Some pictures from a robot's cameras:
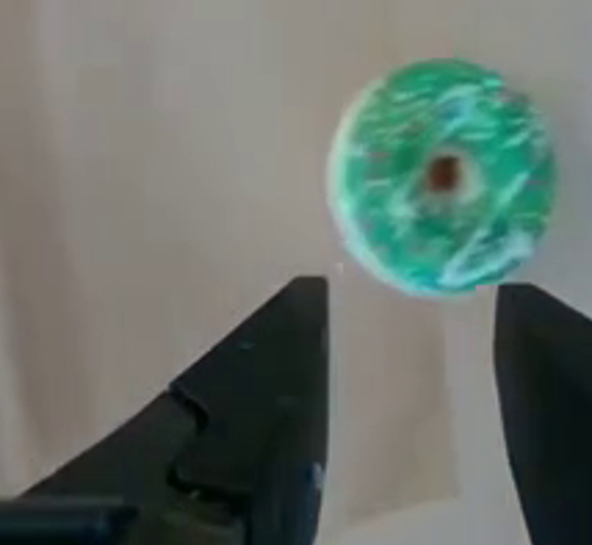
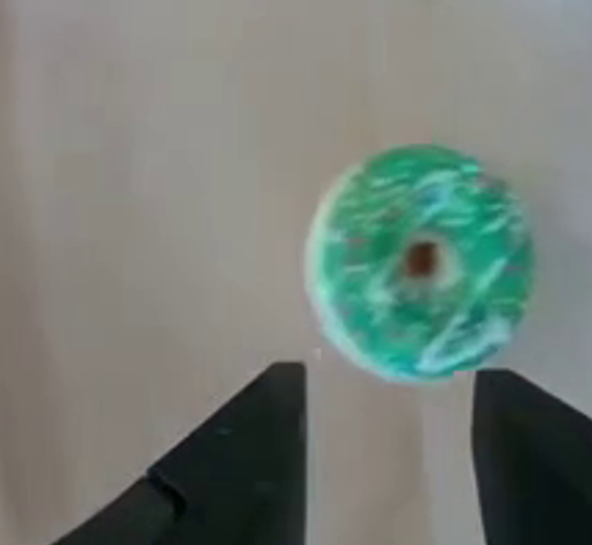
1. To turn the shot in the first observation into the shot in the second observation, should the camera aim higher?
Yes.
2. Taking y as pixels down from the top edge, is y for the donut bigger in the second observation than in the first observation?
Yes.
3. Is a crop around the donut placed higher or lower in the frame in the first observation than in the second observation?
Higher.
